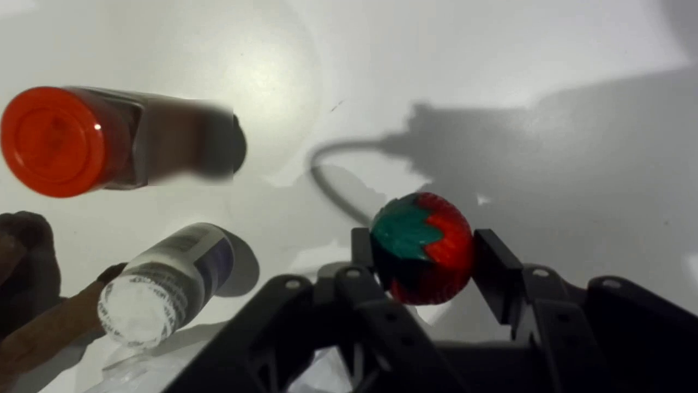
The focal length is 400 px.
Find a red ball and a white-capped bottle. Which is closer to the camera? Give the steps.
Red ball: at (450, 234), depth ≈ 15.2 cm
White-capped bottle: at (168, 284), depth ≈ 19.9 cm
Compare the depths: 15.2 < 19.9
Answer: red ball
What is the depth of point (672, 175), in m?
0.256
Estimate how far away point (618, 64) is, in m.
0.244
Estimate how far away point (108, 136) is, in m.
0.161
